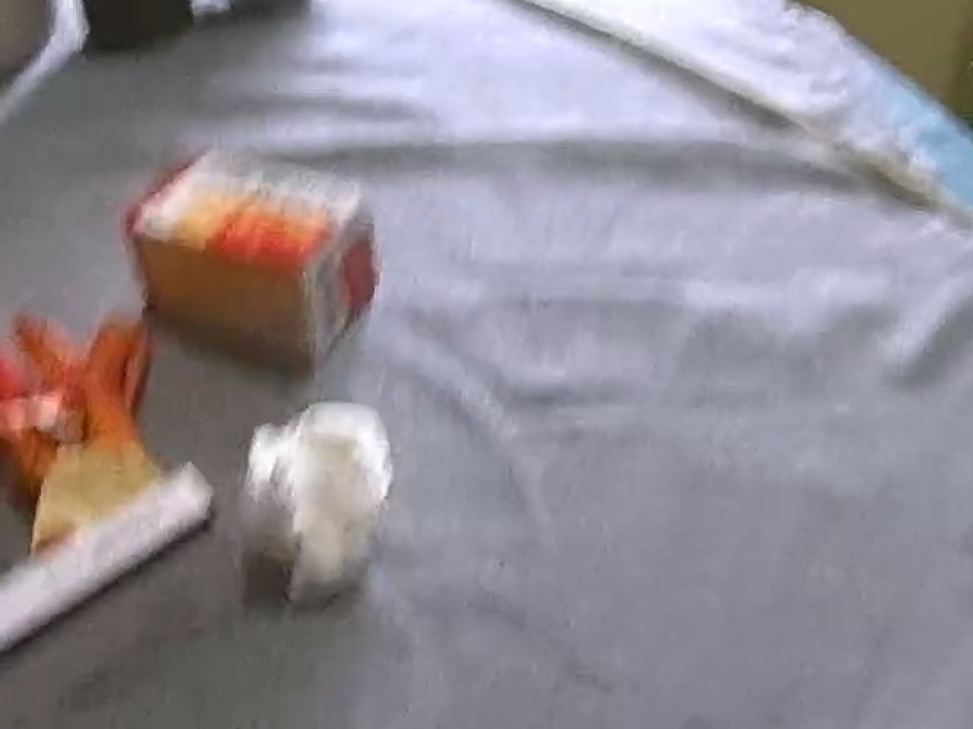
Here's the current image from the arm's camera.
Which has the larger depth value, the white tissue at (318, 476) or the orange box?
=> orange box
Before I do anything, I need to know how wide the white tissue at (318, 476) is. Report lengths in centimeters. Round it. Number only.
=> 4
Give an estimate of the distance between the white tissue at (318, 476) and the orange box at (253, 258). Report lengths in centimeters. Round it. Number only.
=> 9
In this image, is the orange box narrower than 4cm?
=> No
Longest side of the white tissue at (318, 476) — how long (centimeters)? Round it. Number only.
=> 6
